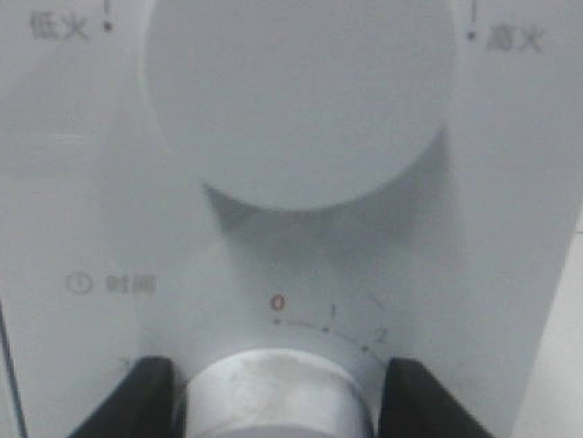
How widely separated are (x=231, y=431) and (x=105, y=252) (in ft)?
0.110

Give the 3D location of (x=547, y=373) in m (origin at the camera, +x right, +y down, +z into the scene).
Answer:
(0.112, 0.068, 0.307)

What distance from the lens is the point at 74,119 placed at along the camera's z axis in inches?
3.75

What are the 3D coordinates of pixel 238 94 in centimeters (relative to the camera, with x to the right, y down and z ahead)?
(-0.6, -1.4, 7.9)

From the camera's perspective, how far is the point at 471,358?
0.120m

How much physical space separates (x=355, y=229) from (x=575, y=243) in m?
0.344

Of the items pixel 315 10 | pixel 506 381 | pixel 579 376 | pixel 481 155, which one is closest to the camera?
pixel 315 10

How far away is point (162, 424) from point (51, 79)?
0.174 feet

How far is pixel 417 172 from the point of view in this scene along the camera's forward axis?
10.1 centimetres

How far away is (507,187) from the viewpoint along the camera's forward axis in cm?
10.4

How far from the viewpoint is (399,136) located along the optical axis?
0.082m

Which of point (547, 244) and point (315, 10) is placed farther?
point (547, 244)

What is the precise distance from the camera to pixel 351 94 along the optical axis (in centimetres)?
7.9

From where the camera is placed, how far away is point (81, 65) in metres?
0.092

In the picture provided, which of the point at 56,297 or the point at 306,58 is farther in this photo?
the point at 56,297

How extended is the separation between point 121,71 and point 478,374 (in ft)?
0.257

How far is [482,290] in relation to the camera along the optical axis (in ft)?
0.370

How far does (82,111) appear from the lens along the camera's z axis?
0.095 meters

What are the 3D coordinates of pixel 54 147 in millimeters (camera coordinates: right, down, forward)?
(-33, -10, 97)

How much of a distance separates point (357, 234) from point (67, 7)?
0.052m

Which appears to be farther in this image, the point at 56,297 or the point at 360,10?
the point at 56,297

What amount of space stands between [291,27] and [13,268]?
0.060 metres

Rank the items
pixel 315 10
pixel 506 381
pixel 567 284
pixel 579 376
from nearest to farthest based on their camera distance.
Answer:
pixel 315 10 < pixel 506 381 < pixel 579 376 < pixel 567 284
